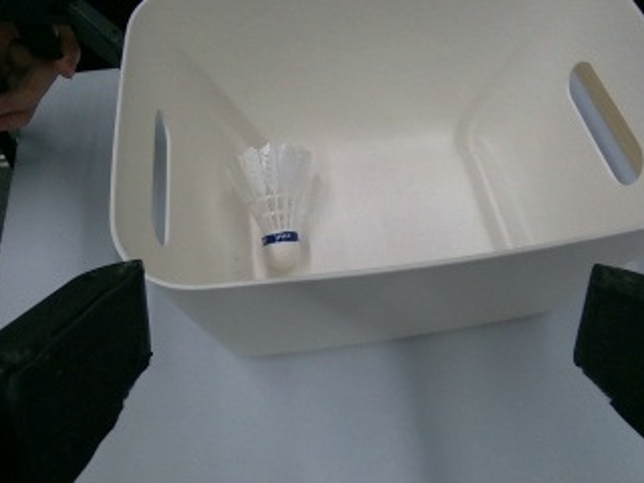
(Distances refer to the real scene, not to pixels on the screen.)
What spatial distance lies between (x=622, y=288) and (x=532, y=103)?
0.873 ft

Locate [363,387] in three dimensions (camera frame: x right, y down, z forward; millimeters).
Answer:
(26, 94, 280)

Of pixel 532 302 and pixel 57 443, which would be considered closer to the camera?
pixel 57 443

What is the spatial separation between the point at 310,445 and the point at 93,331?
0.226 metres

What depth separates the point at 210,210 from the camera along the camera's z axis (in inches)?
11.29

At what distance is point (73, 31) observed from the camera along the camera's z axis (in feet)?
0.835

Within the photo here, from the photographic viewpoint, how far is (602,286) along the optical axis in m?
0.081

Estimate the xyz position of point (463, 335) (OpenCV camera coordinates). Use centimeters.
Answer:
(9.6, 6.3, 29.5)

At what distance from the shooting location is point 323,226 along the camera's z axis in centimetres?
32.8

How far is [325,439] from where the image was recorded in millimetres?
266

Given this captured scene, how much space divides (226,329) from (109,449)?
0.433ft

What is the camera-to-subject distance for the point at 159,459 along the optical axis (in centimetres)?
25.9

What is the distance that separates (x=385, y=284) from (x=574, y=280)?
0.114m

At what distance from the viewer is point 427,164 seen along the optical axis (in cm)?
35.3

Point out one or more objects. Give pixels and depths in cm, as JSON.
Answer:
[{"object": "white feathered shuttlecock", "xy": [280, 202], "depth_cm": 29.5}]

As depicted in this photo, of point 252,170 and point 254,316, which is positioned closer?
point 254,316

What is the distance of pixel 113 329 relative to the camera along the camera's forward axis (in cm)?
7.5

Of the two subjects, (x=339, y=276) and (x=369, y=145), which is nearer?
(x=339, y=276)
